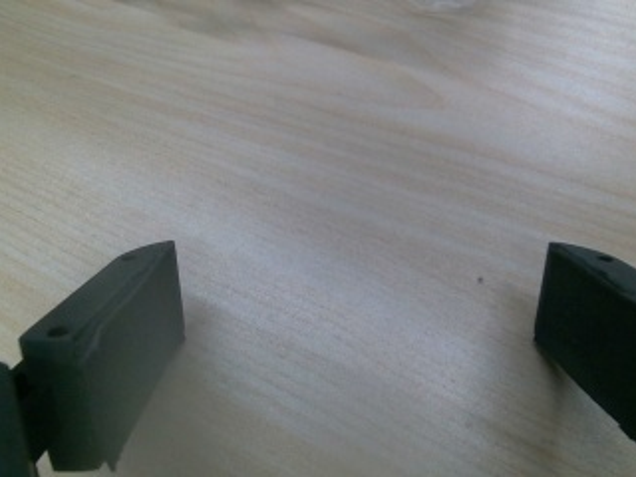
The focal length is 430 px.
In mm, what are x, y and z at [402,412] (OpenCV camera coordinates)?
(18, 38, 94)

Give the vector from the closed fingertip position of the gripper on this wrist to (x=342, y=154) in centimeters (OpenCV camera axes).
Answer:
(-0.2, -3.1, 1.4)

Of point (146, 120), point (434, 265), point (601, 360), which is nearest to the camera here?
point (601, 360)

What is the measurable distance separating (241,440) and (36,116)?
0.12 m

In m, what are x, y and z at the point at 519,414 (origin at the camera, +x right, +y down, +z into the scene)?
(0.044, 0.038, 0.093)

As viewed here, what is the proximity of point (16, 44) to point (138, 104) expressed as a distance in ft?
0.18

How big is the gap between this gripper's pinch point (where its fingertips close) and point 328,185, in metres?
0.02

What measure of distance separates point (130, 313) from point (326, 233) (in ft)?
0.18

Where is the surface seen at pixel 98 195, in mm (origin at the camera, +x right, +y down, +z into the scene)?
(-61, -12, 120)

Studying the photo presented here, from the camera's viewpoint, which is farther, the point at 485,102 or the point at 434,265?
the point at 485,102

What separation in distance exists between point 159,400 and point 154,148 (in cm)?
7.1

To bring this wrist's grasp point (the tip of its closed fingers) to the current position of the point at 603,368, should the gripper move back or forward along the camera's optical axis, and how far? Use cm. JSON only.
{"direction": "back", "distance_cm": 4.6}

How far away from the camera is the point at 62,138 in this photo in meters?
0.13

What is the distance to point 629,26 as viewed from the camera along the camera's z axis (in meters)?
0.15

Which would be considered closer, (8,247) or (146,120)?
(8,247)

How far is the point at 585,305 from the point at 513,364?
0.112 feet

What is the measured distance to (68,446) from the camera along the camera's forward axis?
2.41 inches

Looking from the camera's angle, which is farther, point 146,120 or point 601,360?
point 146,120

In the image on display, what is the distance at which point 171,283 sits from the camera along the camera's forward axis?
0.09 metres

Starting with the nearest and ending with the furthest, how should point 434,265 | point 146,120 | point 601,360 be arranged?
point 601,360
point 434,265
point 146,120

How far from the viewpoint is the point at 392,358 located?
0.10m

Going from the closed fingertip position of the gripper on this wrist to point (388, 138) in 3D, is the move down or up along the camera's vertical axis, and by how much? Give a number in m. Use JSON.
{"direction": "up", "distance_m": 0.037}

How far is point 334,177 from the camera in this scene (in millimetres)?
122

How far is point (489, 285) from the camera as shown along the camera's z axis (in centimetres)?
10.7

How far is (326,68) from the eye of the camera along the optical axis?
0.14 meters

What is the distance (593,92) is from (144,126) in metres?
0.14

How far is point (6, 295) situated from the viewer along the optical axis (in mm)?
106
